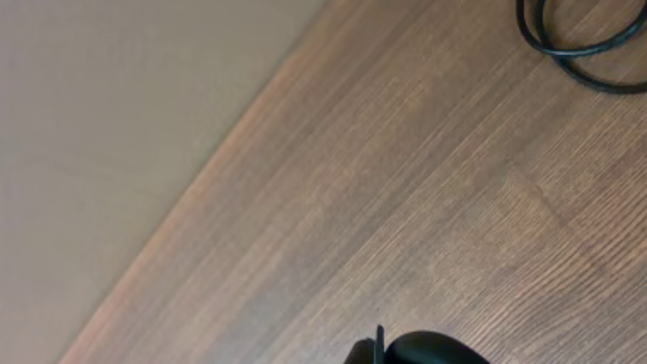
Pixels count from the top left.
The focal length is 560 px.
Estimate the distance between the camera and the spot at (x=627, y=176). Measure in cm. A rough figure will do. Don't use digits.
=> Thirty centimetres.
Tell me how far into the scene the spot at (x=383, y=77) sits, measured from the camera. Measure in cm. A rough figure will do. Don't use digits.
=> Forty-seven centimetres.
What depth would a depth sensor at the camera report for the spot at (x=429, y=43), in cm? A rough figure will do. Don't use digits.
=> Forty-four centimetres.
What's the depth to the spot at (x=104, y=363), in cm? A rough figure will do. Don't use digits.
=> Sixty-five centimetres.
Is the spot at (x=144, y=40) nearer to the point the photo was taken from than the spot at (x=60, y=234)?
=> Yes.
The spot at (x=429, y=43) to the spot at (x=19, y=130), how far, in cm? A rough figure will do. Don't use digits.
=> Thirty-seven centimetres.
